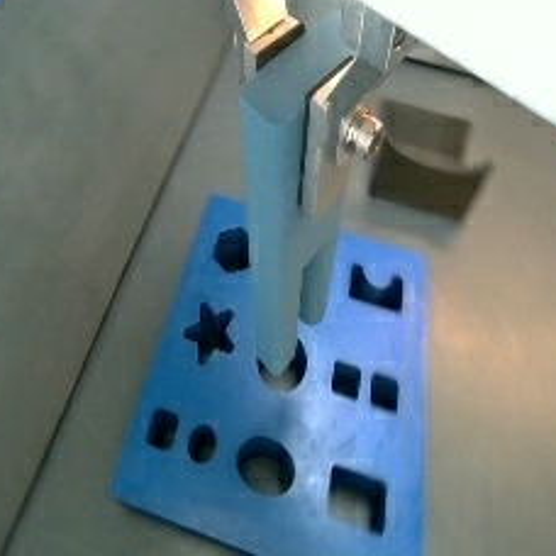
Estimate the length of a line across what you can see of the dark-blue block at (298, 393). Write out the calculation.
Actual size ≈ 22.5 cm
Edge pixels: (157, 353), (422, 428)
Size in the image = √((422 - 157)² + (428 - 353)²) = 275 px
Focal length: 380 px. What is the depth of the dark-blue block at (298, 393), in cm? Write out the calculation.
Distance = focal length × actual size / size in the image = 380 × 22.5 / 275 = 31.1 cm
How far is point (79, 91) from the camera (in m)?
0.40
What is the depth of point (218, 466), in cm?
29.0
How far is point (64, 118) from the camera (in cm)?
38.3
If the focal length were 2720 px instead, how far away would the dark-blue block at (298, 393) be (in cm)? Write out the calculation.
Distance = focal length × actual size / size in the image = 2720 × 22.5 / 275 = 222.5 cm
